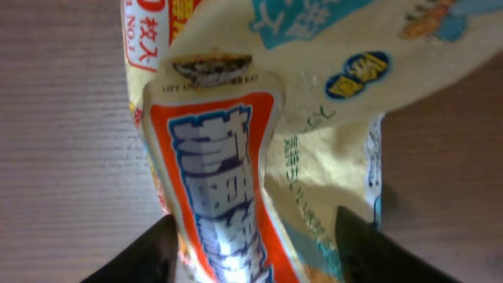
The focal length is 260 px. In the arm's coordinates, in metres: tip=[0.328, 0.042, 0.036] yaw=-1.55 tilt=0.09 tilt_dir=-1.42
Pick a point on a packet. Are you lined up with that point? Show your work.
Packet: at (285, 73)
Going straight down, the gripper lands at: (248, 234)
Error right in the image ≈ 0.009 m
Error up in the image ≈ 0.059 m
Image right, in the arm's axes = (cos(yaw), sin(yaw)) = (cos(-1.55), sin(-1.55)) = (0.021, -1.000)
Image up, in the arm's axes = (-sin(yaw), cos(yaw)) = (1.000, 0.021)
Move = error right × image right + error up × image up = 0.009 × (0.021, -1.000) + 0.059 × (1.000, 0.021) = (0.059, -0.008) m
Goal = tip + move = (0.328, 0.042) + (0.059, -0.008) = (0.387, 0.034) m
Distance to move = √(0.059² + (-0.008)²) = 0.060 m
Lined up (within 0.02 m)? 0.060 ≥ 0.02, so no
